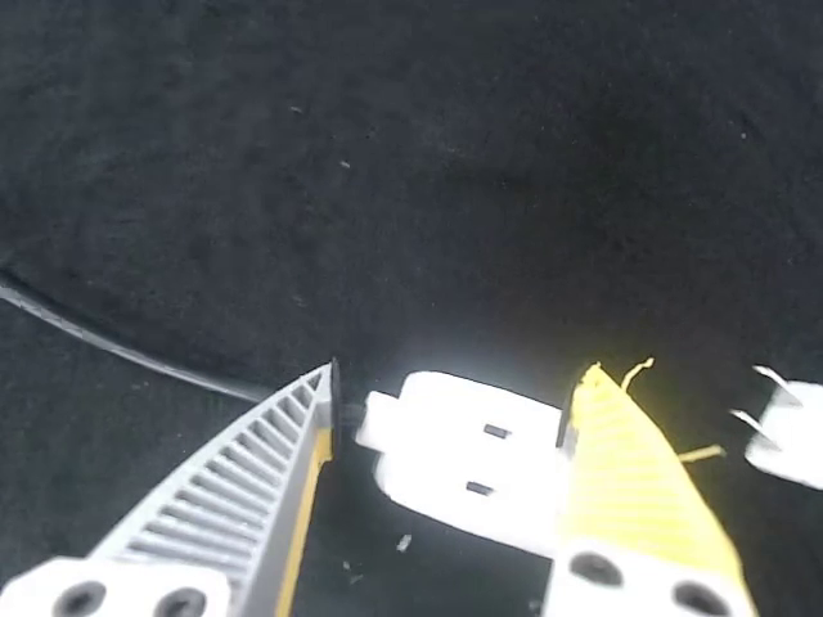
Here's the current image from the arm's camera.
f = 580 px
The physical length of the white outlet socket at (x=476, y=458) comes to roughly 4.3 cm.
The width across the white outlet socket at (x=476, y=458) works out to 3.1 cm.
